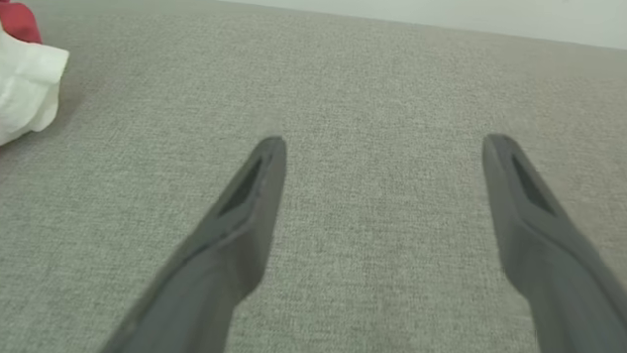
Q1. Quick one: how much further out is the surface at (167, 31) than the surface at (38, 329) in centimeters? Leave out the unit.
A1. 18.4

Q2. How far are the surface at (174, 200) and the surface at (546, 32) from each other in centimeters? Leave out the unit.
A2. 53.4

Q3. Which is at a greater distance from the camera, the surface at (265, 333) or the surface at (270, 82)?
A3. surface at (270, 82)

Q4. Report the depth value at the surface at (546, 32). Measure in centimeters. Leave out the unit.
A4. 57.1

Q5. Depth reading at the surface at (114, 254) in centimeters? Leave out the unit.
A5. 21.2

